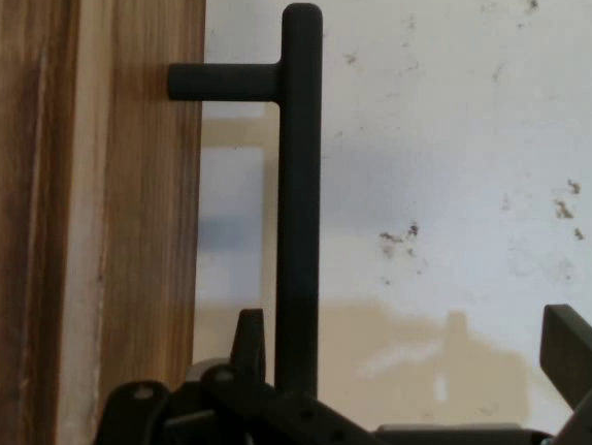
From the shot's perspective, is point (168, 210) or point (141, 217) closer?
point (141, 217)

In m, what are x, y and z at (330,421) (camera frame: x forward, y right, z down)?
(0.105, 0.006, 0.033)

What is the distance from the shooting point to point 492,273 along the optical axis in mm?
274

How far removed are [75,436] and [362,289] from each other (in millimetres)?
149

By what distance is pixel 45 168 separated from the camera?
0.160m

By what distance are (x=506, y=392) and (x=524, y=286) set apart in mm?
46

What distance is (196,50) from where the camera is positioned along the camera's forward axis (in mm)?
281

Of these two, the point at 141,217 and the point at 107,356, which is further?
the point at 141,217

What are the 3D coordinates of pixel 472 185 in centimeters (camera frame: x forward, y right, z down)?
(27.9, 7.8, -1.7)

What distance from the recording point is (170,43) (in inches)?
9.25

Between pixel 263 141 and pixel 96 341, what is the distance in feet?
0.478

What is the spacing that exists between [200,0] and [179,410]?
0.214 m

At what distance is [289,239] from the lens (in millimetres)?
212

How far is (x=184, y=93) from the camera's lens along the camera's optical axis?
0.749 feet

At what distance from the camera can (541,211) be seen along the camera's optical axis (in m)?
0.275

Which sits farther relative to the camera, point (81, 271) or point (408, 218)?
point (408, 218)

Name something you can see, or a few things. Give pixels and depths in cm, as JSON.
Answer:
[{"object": "bar", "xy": [299, 196], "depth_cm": 21.3}]

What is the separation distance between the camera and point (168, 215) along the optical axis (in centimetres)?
23.7
